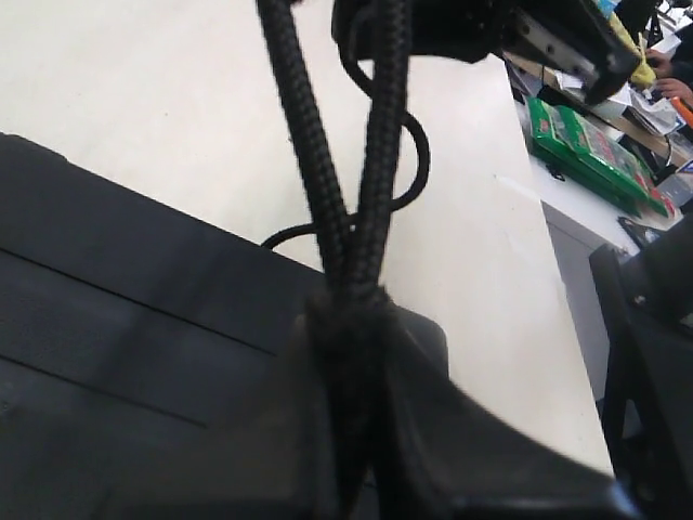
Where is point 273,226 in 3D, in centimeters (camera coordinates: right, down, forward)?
(-4.9, -0.6, 36.9)

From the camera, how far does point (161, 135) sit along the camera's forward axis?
377mm

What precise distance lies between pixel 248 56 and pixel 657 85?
1.207 metres

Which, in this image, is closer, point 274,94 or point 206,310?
point 206,310

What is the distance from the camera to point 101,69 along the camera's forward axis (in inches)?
15.53

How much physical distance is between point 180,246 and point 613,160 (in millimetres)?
1012

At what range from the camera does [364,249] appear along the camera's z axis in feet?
0.350

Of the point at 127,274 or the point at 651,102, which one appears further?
the point at 651,102

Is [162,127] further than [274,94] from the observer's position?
No

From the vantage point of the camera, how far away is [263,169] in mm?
406

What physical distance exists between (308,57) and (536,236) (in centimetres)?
30.6

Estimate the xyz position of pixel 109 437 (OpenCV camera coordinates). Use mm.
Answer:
(-76, 66, 175)

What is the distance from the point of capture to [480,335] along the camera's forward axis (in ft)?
1.298

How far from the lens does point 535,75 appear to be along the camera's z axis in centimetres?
114.0

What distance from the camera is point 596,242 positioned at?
95.1 centimetres

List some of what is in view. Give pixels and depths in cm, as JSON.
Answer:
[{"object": "case", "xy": [130, 324], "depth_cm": 20.4}]

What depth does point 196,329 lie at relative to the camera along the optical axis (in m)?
0.216
